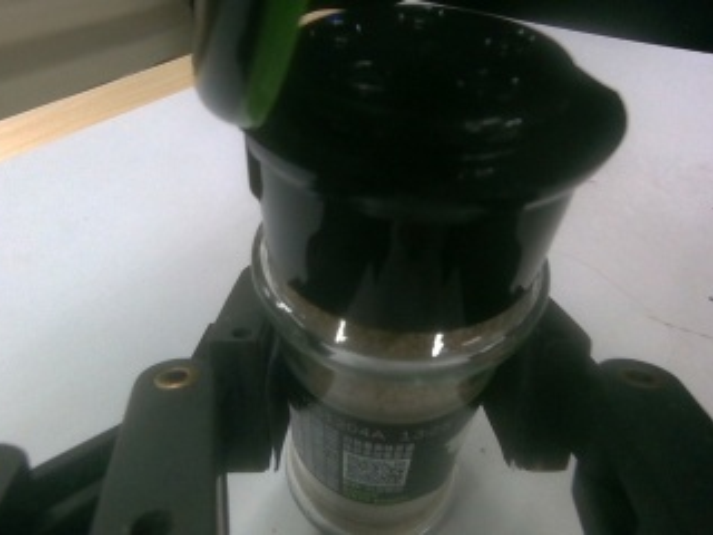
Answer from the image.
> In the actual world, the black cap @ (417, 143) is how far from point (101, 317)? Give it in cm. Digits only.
15.3
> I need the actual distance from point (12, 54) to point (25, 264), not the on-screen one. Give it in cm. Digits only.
130.8
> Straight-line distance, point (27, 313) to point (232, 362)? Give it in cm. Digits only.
13.2
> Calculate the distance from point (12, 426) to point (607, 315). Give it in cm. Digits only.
18.8
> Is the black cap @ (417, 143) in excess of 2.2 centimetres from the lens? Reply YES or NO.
YES.
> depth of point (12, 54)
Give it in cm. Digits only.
113.8
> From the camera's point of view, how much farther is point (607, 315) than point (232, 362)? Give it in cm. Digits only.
10.0
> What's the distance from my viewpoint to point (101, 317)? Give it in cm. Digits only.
16.0
